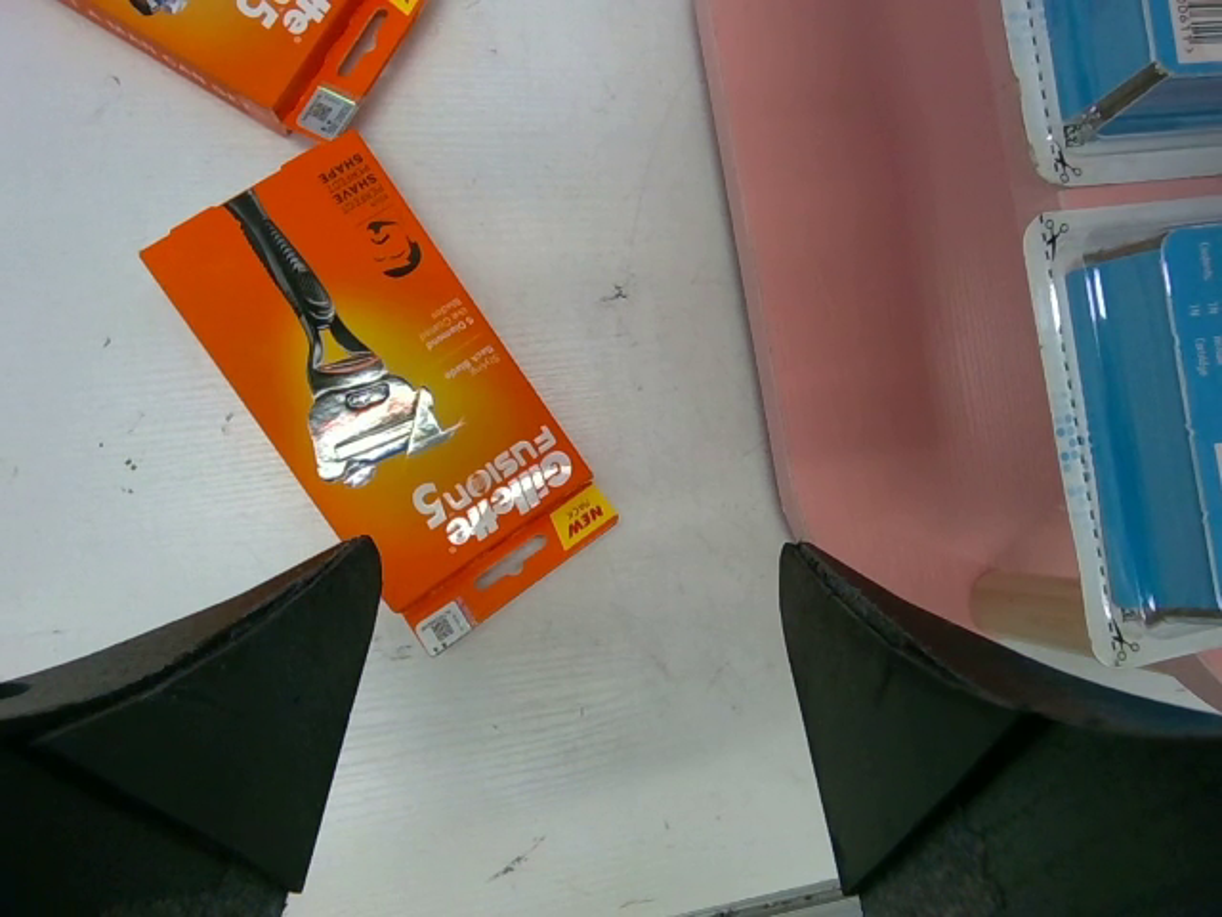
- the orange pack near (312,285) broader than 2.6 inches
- yes
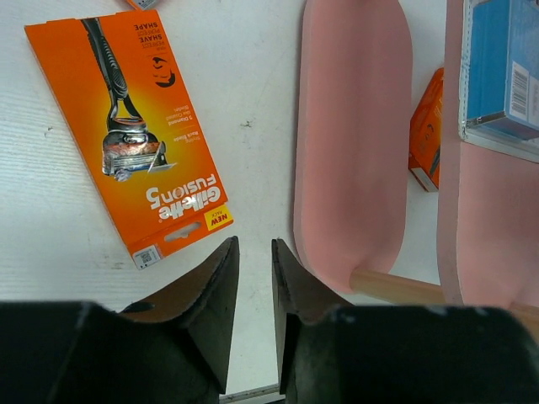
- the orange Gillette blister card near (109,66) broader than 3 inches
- yes
